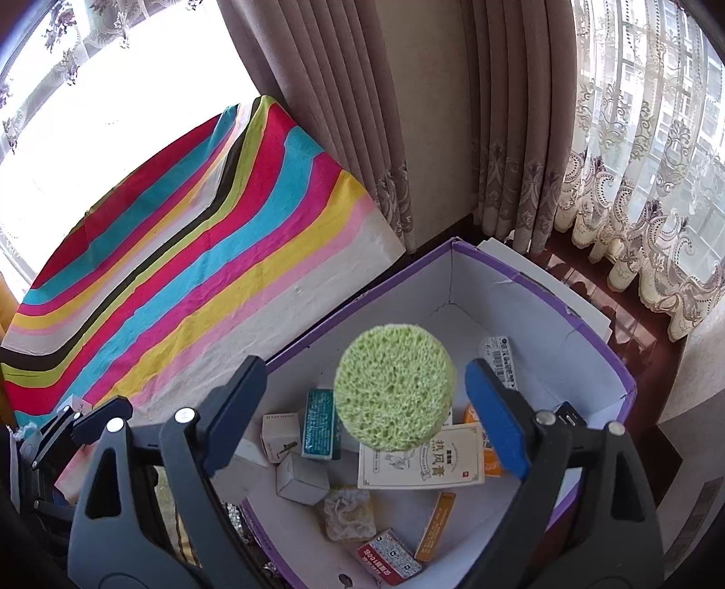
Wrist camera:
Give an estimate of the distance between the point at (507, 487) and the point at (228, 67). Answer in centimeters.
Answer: Just about 95.2 cm.
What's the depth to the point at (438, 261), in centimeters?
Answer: It's about 27.8 cm away.
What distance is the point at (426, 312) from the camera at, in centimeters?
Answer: 33.8 cm, roughly.
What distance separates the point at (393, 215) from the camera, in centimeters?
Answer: Estimated at 76.4 cm.
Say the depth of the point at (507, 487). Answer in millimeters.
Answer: About 199 mm from the camera.
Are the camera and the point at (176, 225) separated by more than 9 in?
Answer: yes
